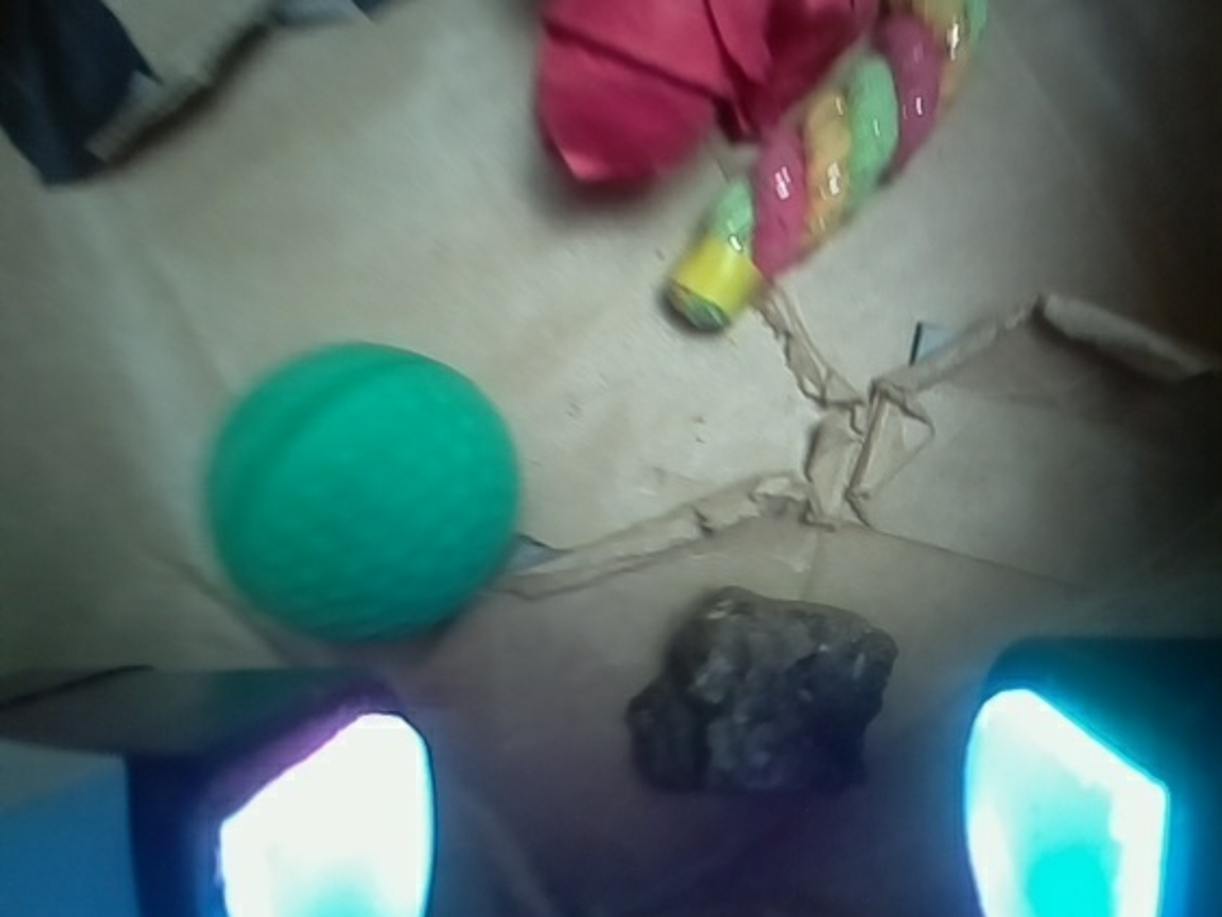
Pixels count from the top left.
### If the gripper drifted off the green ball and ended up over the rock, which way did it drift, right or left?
right

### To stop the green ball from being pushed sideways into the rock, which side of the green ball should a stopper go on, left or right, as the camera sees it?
right

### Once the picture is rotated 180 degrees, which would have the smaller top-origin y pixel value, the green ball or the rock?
the rock

